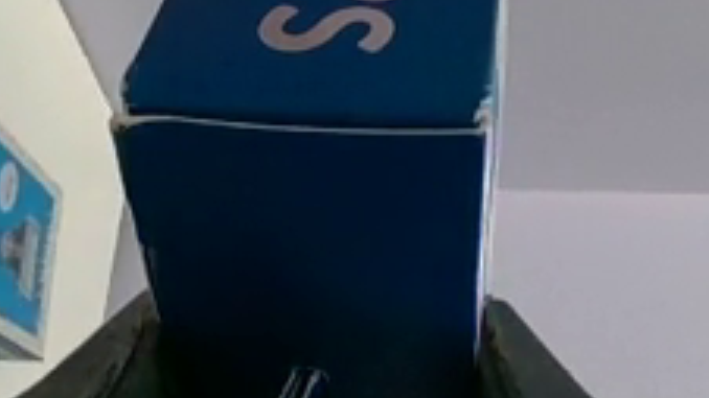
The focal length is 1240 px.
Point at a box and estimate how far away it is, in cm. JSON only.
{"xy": [309, 86], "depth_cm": 10.9}
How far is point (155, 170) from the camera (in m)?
0.11
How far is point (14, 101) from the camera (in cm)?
79.3
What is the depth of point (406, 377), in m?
0.13
